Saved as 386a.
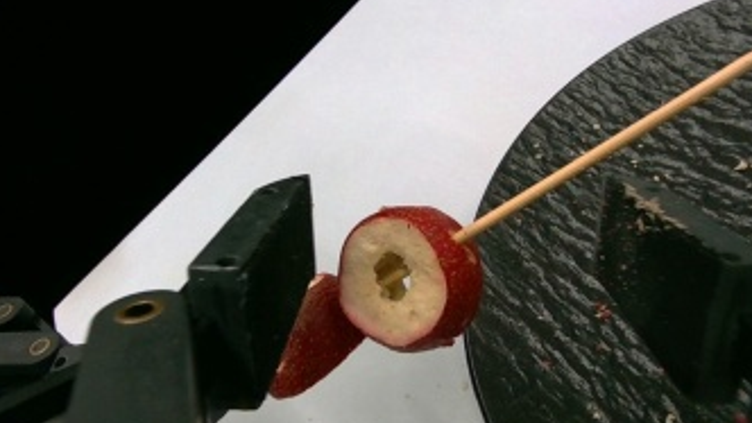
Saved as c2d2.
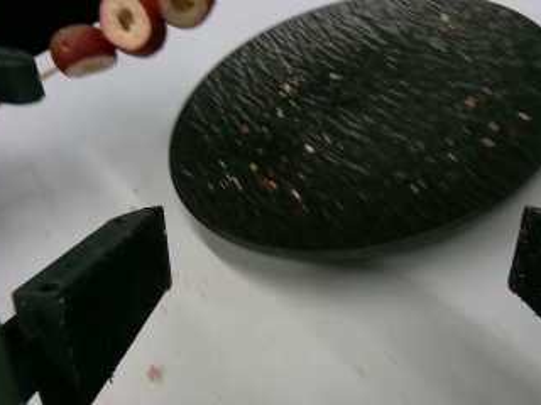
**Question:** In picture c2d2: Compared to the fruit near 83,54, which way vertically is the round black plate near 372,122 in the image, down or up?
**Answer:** Down.

